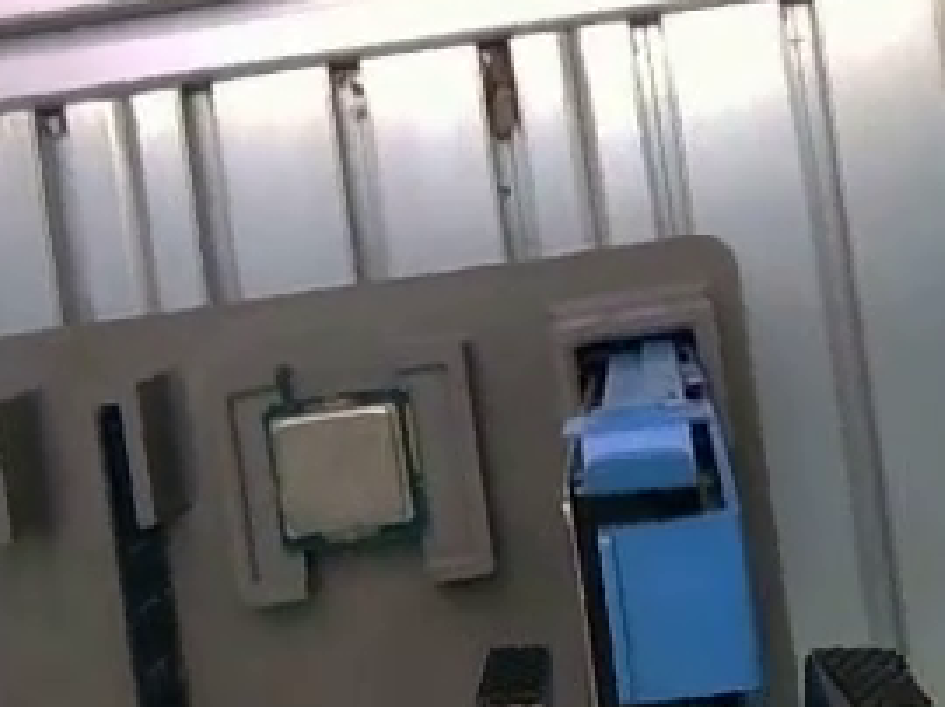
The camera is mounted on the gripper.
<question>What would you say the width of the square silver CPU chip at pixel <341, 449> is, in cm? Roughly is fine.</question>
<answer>3 centimetres</answer>
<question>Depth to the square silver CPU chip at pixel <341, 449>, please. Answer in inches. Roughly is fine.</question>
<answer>14 inches</answer>
